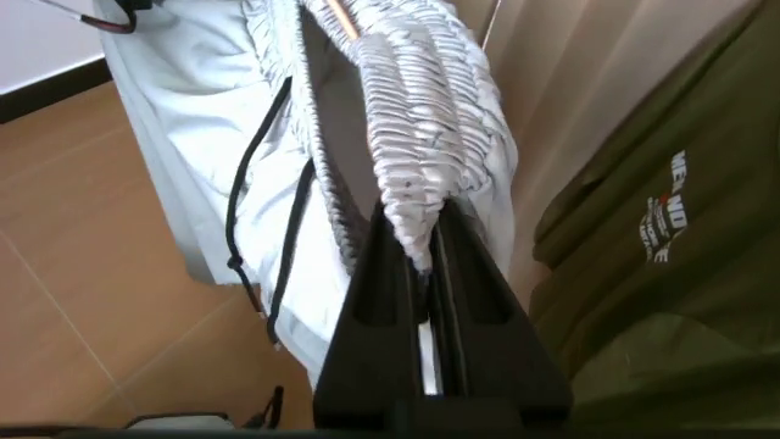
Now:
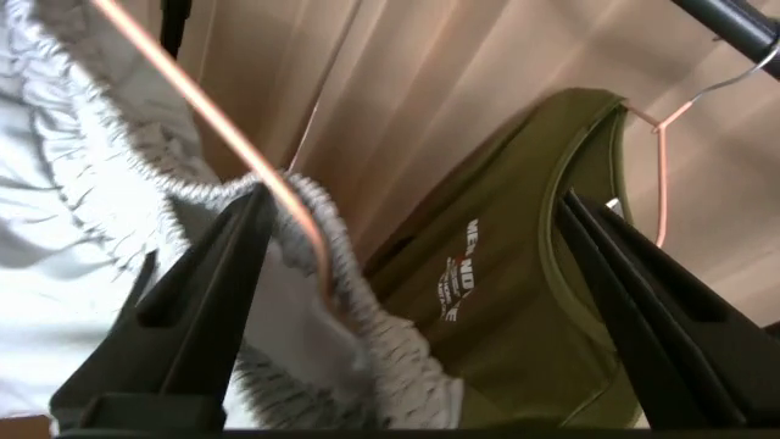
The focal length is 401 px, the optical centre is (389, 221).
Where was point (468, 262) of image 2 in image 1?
[677, 199]
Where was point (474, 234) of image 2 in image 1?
[682, 168]
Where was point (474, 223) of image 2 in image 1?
[681, 156]
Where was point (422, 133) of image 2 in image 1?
[600, 70]
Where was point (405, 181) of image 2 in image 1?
[582, 125]
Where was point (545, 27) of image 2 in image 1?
out of view
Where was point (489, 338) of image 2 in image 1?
[718, 275]
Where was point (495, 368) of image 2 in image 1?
[731, 305]
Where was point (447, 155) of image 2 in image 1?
[633, 88]
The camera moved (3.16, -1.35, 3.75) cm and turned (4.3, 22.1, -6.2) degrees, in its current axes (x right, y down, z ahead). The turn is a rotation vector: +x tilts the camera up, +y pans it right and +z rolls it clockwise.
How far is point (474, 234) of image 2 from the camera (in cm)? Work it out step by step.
Match in image 1: (682, 168)
Lens distortion: small
Without the rotation = (682, 168) rotated by (-4.3, -22.1, 6.2) degrees = (491, 224)
Disparity in x = 491 - 474 = 17 px
Pixels from centre = 491 - 389 = 102 px
Depth = (focal length * move right - pixels from centre * move ahead) / disparity = (401 * 3.16 - 102 * 3.75) / 17 = (1267.16 - 382.5) / 17 = 884.66 / 17 = 52.0 cm
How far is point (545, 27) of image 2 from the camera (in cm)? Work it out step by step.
Match in image 1: out of view, so can't triangulate
Estimated depth ≈ 50.1 cm
